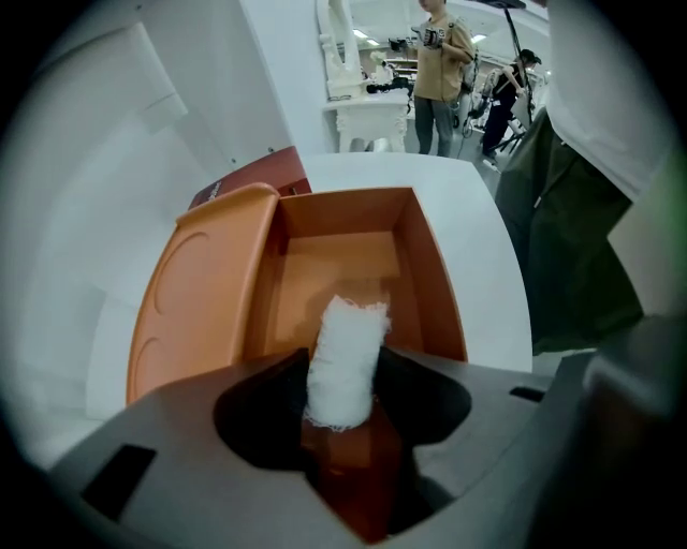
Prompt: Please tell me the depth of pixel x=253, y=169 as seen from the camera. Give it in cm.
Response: 25.0 cm

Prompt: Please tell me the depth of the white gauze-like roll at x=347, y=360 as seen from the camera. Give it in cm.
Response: 8.9 cm

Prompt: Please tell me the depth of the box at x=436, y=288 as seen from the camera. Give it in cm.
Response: 9.6 cm

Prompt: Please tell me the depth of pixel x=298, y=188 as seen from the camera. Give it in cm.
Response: 20.2 cm

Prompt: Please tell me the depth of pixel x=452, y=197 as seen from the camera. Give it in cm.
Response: 19.1 cm

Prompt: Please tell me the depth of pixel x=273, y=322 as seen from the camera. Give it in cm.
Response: 12.9 cm

